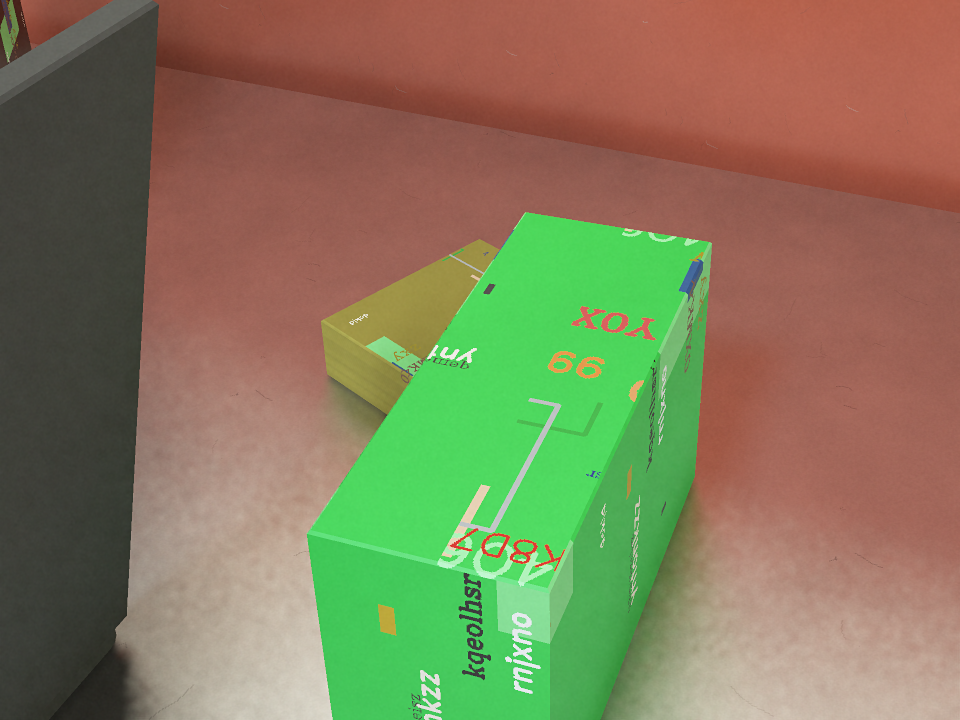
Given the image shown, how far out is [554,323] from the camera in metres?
0.427

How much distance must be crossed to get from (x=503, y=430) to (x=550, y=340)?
44 mm

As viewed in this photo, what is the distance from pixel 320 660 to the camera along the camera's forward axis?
455 mm

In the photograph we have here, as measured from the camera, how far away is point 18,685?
407 millimetres

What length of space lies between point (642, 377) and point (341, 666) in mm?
115

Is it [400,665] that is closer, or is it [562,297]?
[400,665]

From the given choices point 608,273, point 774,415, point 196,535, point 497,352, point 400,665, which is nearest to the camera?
point 400,665

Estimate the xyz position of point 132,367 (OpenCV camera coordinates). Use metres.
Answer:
(-0.093, 0.002, 0.386)

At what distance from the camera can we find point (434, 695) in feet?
1.235

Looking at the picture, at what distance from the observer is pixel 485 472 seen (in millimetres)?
373

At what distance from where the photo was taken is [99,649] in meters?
0.454

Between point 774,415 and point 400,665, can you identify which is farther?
point 774,415

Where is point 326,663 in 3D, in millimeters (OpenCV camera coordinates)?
(-41, 81, 385)

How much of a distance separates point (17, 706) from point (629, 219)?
365 millimetres

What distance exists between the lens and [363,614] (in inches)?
14.48

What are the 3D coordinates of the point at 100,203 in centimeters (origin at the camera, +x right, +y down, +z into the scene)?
(-8.7, -3.6, 33.1)

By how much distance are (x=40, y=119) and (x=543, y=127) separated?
1.580 feet

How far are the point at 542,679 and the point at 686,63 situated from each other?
1.365 ft

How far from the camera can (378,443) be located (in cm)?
38.4

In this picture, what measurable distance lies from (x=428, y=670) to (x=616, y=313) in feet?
0.404

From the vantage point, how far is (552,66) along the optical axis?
2.397ft

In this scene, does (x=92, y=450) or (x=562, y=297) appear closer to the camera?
(x=92, y=450)

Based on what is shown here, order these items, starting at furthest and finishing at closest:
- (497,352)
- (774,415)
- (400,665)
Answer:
(774,415), (497,352), (400,665)
